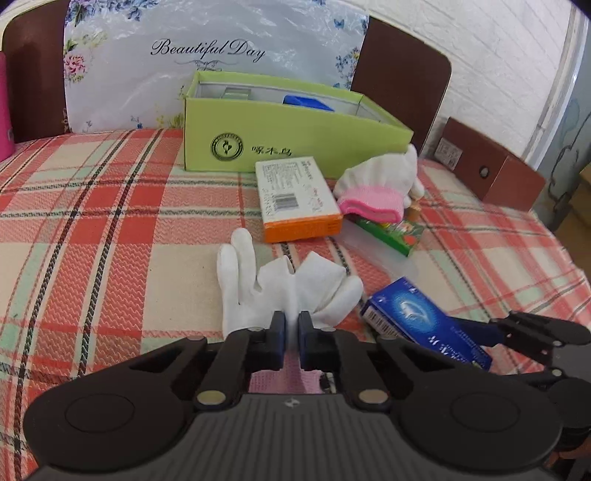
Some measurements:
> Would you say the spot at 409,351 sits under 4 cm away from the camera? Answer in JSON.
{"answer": false}
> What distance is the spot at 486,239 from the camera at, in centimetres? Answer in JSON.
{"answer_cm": 34.8}
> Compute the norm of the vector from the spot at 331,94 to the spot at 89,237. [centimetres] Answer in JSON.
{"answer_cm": 39.5}
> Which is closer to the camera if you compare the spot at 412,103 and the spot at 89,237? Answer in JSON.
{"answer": "spot at 89,237"}
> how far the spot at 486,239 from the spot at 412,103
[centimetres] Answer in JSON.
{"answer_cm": 28.7}
